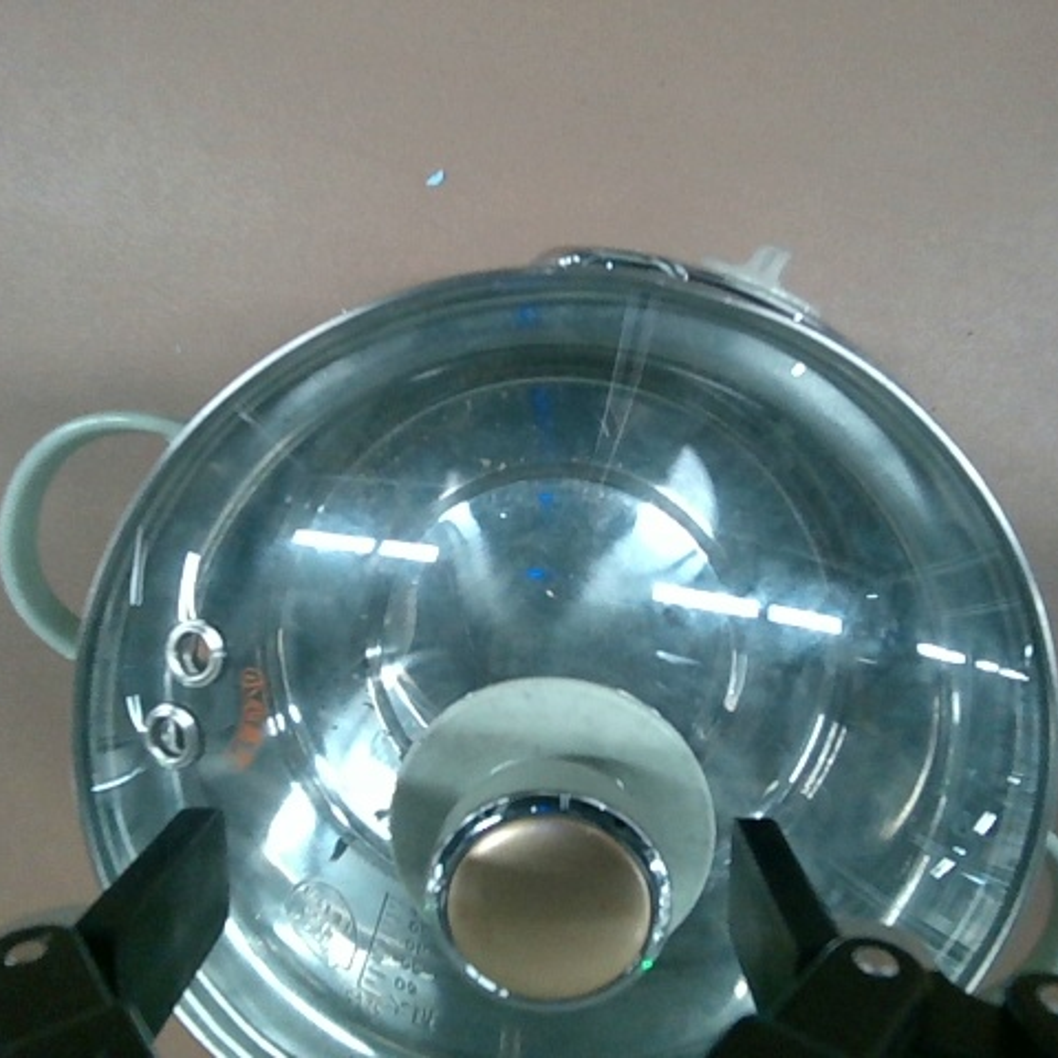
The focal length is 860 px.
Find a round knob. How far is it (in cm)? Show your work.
Location: (552, 895)
Edges: (480, 837), (619, 976)
Size in the image = √((619 − 480)² + (976 − 837)²) = 197 px
Actual size ≈ 3.6 cm
Depth = focal length × actual size ÷ size in the image = 860 × 3.6 ÷ 197 = 15.7 cm
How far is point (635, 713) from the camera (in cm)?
16.7
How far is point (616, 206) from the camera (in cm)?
31.6
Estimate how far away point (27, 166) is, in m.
0.319
